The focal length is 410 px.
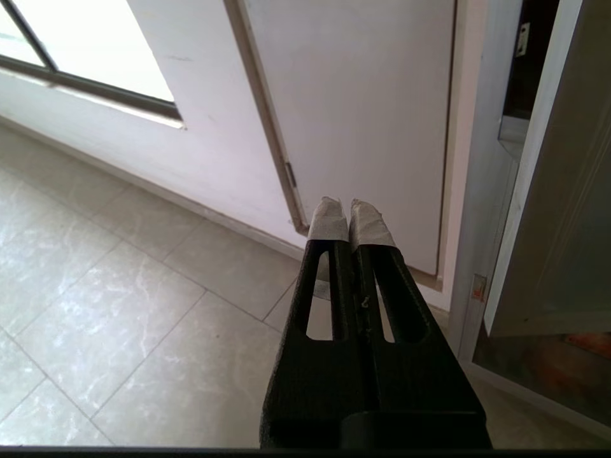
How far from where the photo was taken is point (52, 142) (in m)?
2.665

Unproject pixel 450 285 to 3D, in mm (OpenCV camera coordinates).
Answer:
(427, 167, 1208)

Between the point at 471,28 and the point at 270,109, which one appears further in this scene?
the point at 270,109

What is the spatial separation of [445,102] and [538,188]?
0.685m

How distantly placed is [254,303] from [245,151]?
59.1cm

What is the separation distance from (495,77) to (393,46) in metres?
0.355

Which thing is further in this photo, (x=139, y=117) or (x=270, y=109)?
(x=139, y=117)

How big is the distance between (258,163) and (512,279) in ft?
3.807

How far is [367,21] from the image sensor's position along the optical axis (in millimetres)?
814

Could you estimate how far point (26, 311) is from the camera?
1.829 m

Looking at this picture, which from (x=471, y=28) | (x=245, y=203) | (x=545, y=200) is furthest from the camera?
(x=245, y=203)

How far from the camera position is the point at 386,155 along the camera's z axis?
3.415 feet

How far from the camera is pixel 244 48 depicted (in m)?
1.051

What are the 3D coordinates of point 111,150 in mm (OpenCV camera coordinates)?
(-1005, -408, 2149)

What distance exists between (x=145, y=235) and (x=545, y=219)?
1.968 meters

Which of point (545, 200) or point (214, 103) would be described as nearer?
point (545, 200)

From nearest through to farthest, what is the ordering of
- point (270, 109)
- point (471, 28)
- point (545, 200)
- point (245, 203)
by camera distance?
point (545, 200), point (471, 28), point (270, 109), point (245, 203)

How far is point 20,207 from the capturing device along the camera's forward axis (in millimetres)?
2333

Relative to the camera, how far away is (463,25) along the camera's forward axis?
70.9cm

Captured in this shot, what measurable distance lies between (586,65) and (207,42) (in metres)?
1.090

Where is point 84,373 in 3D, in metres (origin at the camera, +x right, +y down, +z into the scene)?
(-0.832, 0.544, 1.562)

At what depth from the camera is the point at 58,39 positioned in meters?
1.784

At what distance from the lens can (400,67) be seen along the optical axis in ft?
2.766
